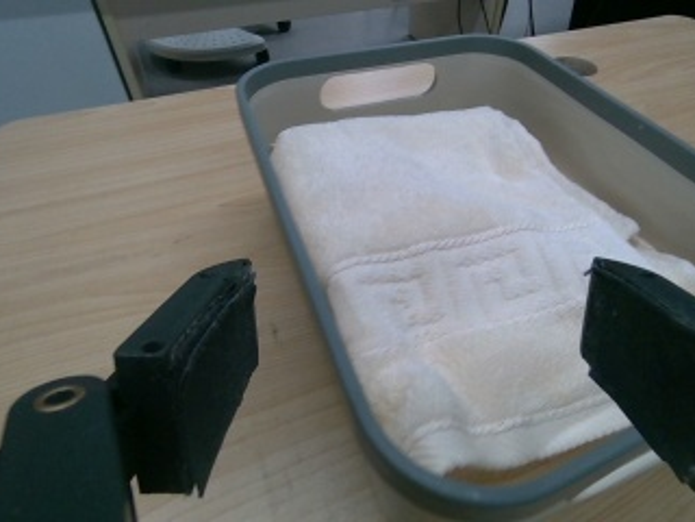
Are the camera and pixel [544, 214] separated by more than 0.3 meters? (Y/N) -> N
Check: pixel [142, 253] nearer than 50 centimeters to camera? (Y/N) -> Y
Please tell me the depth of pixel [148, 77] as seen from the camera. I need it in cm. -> 174.7 centimeters
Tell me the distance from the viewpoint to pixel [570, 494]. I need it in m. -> 0.121 meters
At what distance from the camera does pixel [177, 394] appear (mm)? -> 67 millimeters
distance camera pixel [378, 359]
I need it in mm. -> 167 millimeters
